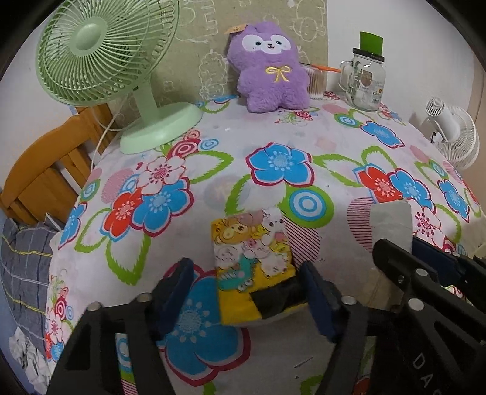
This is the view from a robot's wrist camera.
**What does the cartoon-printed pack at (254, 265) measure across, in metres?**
About 0.048 metres.

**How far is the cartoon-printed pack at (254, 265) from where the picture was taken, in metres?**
It's roughly 0.109 metres from the lens.

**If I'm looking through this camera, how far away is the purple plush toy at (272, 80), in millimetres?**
The depth is 251 millimetres.

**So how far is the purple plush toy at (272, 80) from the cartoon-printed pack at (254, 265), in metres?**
Roughly 0.291 metres.

